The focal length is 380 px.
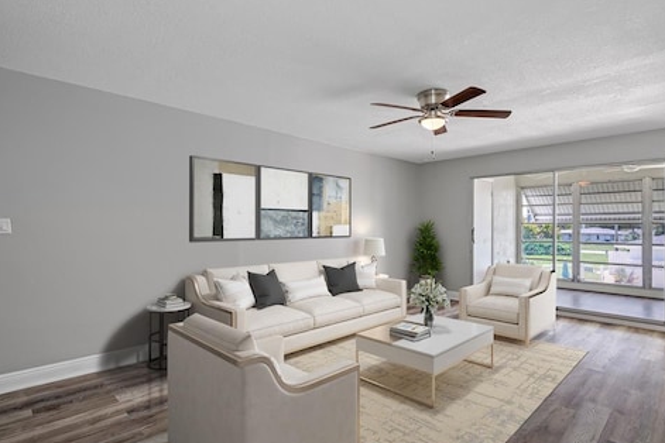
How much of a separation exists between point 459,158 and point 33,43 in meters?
6.21

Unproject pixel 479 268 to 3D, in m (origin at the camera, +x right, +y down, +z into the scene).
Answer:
(2.69, 0.87, 6.90)

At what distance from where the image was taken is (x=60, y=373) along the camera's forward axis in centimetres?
339

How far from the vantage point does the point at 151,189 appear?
157 inches

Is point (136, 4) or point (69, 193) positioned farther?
point (69, 193)

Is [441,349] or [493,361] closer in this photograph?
[441,349]

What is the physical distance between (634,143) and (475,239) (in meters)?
2.69

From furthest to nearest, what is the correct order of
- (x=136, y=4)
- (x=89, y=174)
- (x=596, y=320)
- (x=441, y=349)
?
(x=596, y=320) → (x=89, y=174) → (x=441, y=349) → (x=136, y=4)

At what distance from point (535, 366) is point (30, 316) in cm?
462

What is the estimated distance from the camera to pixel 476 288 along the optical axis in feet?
16.2

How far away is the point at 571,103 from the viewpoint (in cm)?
387

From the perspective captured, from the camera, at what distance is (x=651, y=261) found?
6011 mm

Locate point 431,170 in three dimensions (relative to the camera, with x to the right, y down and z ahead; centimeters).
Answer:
(196, -102, 745)

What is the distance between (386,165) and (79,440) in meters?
5.66

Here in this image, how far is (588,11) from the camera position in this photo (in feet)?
7.35

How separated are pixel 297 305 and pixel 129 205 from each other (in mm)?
2056

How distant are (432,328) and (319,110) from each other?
101 inches

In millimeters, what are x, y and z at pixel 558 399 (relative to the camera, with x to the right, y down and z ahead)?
(1803, 1423, 2993)

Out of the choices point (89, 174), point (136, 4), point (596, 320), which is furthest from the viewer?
point (596, 320)

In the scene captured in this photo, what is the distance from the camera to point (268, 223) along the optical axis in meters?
5.03

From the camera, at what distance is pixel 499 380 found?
3.36 m

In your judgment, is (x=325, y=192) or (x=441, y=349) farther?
(x=325, y=192)

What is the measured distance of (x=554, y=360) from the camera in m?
3.83
